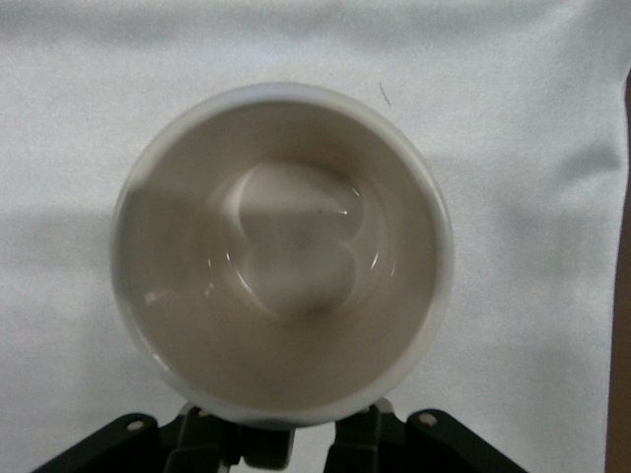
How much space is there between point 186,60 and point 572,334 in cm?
22.1

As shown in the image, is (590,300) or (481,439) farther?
(590,300)

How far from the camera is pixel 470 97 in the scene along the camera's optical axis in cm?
17.3

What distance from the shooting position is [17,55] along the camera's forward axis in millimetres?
179

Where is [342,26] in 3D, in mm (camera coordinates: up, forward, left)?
(97, 173, -11)

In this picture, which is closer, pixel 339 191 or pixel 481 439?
pixel 481 439

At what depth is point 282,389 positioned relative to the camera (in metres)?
0.115

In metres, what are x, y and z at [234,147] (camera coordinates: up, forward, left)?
(0.034, 0.144, 0.032)

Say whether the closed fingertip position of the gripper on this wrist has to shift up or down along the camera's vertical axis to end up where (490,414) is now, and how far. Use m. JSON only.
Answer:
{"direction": "down", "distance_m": 0.025}

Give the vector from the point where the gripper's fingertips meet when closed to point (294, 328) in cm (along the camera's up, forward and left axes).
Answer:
(1.9, 1.0, 0.0)

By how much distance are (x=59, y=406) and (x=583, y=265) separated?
26.2 centimetres

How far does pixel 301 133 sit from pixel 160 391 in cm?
14.2

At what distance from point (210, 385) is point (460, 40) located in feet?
0.569

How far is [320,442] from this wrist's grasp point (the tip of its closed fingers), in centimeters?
4.7

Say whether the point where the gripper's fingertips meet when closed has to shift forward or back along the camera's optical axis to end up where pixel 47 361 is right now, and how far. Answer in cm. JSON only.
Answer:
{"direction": "forward", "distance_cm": 2.4}

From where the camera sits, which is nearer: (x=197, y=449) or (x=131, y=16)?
(x=197, y=449)

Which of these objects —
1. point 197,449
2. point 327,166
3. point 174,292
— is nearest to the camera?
point 197,449

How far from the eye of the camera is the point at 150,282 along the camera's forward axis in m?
0.119

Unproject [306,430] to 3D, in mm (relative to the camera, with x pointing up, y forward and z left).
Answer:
(-94, 186, 6)

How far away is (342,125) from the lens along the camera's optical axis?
157 millimetres

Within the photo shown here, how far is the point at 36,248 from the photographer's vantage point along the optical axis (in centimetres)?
18.6

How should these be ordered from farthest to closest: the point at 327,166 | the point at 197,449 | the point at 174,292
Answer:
the point at 327,166 > the point at 174,292 > the point at 197,449

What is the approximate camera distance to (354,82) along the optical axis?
175 millimetres

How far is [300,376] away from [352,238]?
0.071m

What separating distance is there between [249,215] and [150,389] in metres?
0.101

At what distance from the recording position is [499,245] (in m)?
0.177

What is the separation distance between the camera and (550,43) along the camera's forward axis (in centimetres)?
16.8
